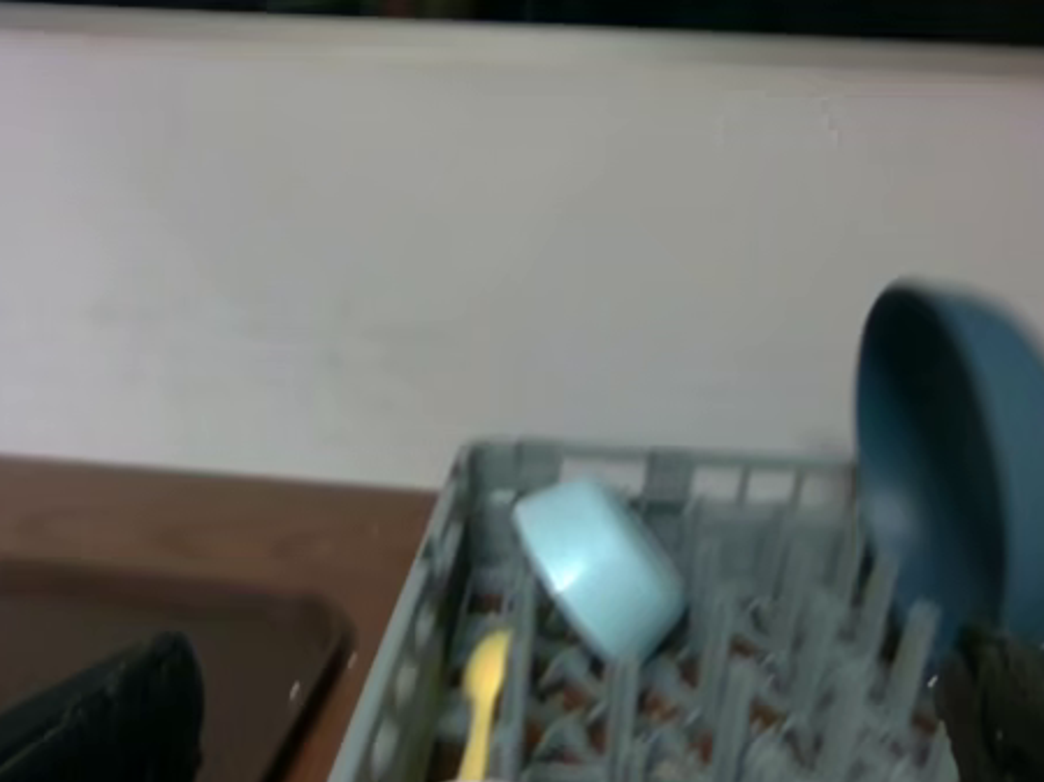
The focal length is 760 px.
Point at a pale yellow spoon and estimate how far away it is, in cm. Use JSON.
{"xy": [488, 657], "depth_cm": 42.4}
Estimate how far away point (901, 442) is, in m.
0.47
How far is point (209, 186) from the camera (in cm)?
58.4
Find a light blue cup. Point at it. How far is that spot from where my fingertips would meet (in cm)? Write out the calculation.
Where the fingertips would meet: at (554, 690), depth: about 9.5 cm
Light blue cup: at (606, 571), depth: about 39.4 cm
Ahead = object depth - fingertip depth = 39.4 - 9.5 = 29.9 cm
Right of the fingertips: about 2.6 cm
Down from the fingertips: about 4.8 cm
Distance = sqrt(ahead^2 + right^2 + down^2) = sqrt(29.9^2 + 2.6^2 + 4.8^2) = 30.4 cm
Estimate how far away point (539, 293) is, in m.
0.59
